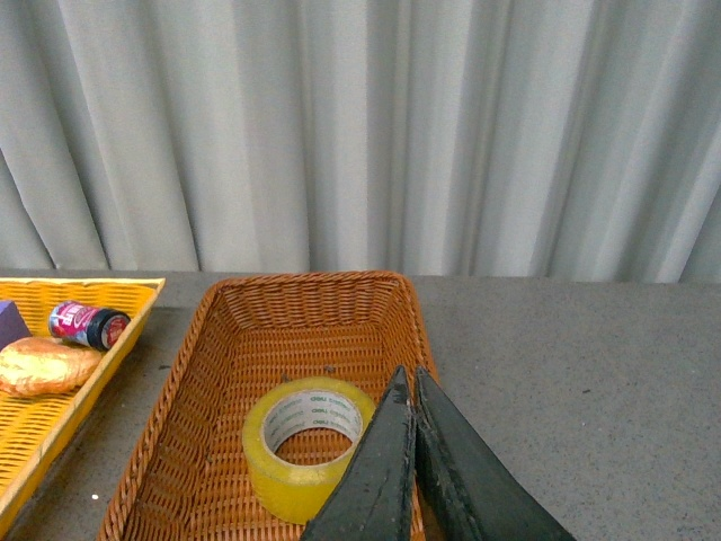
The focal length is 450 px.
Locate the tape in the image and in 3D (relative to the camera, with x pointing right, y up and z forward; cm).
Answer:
(310,448), at (-4.6, -15.5, 40.2)

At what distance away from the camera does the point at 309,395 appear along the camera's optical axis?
1.283 feet

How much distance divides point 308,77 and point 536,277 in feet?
1.448

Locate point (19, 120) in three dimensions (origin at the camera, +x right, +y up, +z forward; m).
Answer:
(-0.426, 0.194, 0.554)

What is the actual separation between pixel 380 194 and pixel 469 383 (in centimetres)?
29.3

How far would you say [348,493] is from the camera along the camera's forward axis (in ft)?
0.209

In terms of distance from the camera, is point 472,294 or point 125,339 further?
point 472,294

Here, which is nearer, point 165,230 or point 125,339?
point 125,339

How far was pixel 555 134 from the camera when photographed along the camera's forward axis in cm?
57.5

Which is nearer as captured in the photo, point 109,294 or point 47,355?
point 47,355

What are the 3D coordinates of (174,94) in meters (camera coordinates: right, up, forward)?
(-0.241, 0.234, 0.573)

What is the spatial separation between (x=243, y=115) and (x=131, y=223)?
0.775ft

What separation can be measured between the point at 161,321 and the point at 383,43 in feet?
1.468

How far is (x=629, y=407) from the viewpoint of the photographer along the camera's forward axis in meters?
0.457

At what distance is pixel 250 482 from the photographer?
363mm

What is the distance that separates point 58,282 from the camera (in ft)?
1.803

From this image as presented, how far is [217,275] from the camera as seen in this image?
0.689 metres

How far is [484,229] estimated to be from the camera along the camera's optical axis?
2.243ft
